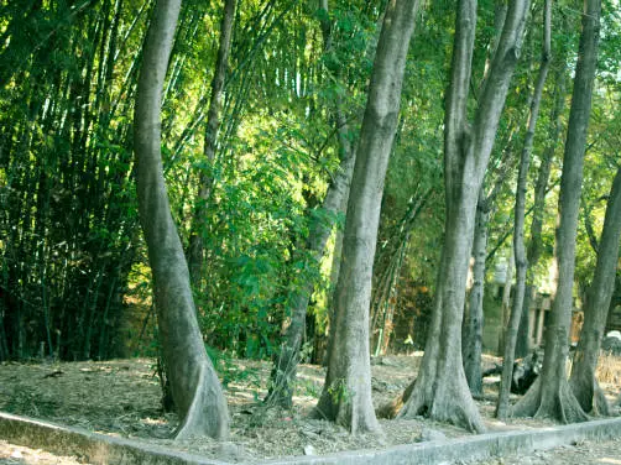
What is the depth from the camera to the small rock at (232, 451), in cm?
666.0
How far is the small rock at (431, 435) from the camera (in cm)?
845.3
